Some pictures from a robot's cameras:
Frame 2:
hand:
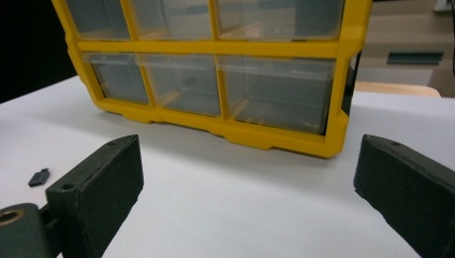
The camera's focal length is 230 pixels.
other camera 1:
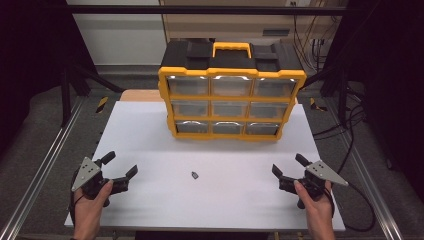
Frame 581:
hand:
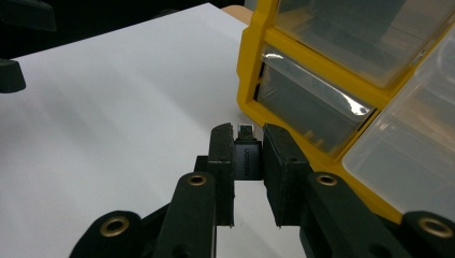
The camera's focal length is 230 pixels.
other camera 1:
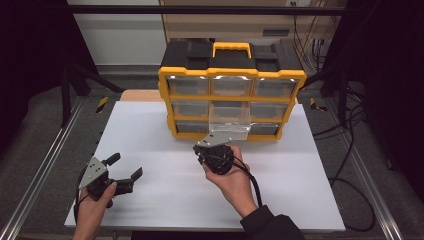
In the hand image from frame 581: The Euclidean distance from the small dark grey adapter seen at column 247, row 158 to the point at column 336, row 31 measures fifteen centimetres.
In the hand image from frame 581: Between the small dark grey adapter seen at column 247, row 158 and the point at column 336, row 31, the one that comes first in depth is the small dark grey adapter seen at column 247, row 158.
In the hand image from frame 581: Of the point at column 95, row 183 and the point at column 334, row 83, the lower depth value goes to the point at column 334, row 83.
